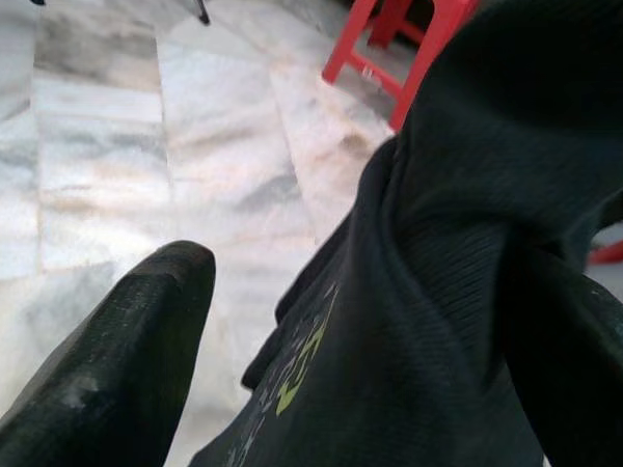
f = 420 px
the spot at pixel (460,146) depth (from camera) - 7.5 centimetres.
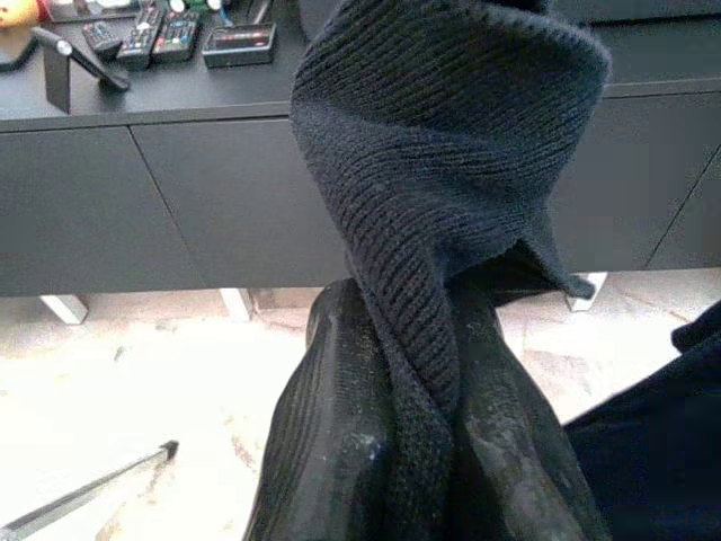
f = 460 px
the spot at pixel (330,322) depth (from camera) - 6.9 centimetres.
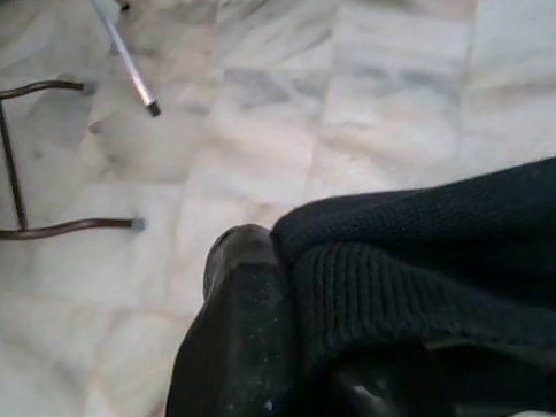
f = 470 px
the spot at pixel (473,246) depth (from camera) - 7.5 centimetres.
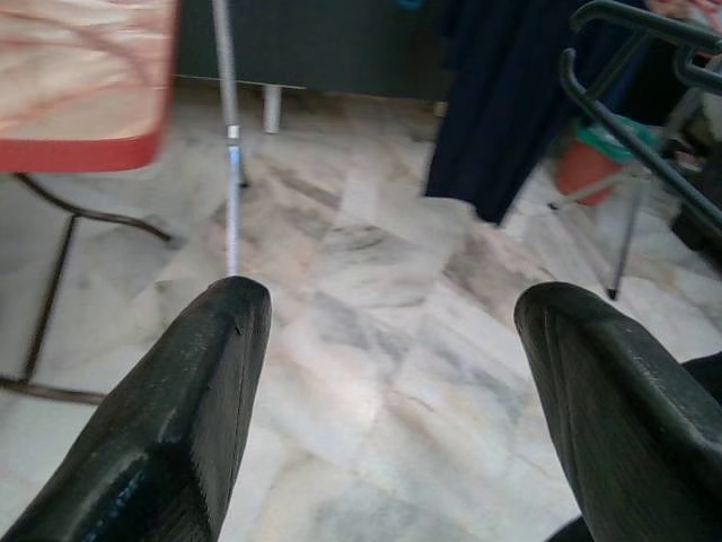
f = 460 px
the spot at pixel (507,190) depth (from camera) - 107.9 centimetres.
